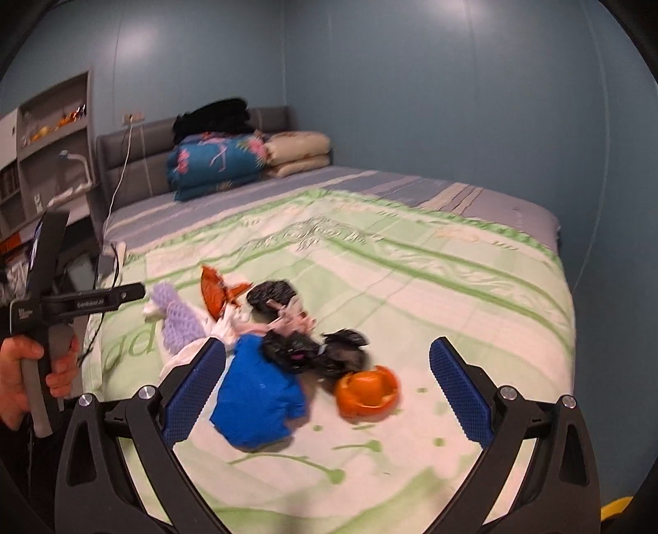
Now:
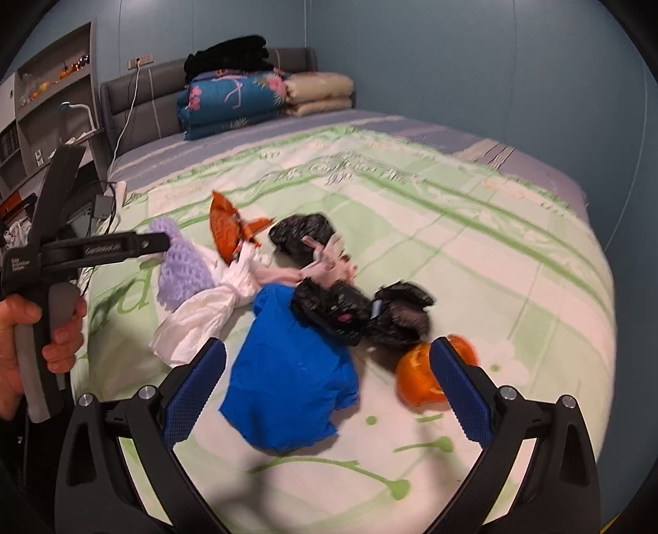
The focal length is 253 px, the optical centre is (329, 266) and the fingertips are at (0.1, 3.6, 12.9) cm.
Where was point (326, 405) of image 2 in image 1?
[279, 412]
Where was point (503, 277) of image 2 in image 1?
[440, 316]
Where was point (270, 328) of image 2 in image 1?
[244, 363]
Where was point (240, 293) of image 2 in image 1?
[225, 342]
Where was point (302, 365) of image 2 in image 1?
[263, 385]
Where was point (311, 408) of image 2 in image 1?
[268, 414]
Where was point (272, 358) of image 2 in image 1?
[244, 382]
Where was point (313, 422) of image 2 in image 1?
[271, 423]
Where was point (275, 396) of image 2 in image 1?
[246, 406]
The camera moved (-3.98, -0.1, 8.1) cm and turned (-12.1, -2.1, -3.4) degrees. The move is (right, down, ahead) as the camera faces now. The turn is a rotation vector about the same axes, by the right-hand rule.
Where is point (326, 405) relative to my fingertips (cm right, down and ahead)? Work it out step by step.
Same point in image 1: (279, 412)
Lens distortion: too large to triangulate
Depth ≈ 13.4 cm
Right of the camera ≈ -0.2 cm
Down from the camera ≈ 8.2 cm
Offset = (right, down, depth) - fingertips = (-0.2, 8.2, 13.4) - (0.1, 3.6, 12.9) = (-0.3, 4.6, 0.5) cm
If I closed now, would that point be between the fingertips? no
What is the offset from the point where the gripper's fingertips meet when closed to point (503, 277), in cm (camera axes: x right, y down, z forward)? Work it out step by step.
Same point in image 1: (440, 316)
Lens distortion: too large to triangulate
Depth ≈ 24.8 cm
Right of the camera ≈ 20.8 cm
Down from the camera ≈ 1.2 cm
Offset = (right, down, depth) - fingertips = (20.8, 1.2, 24.8) - (0.1, 3.6, 12.9) = (20.7, -2.4, 11.9) cm
If I closed now, would that point be between the fingertips? no
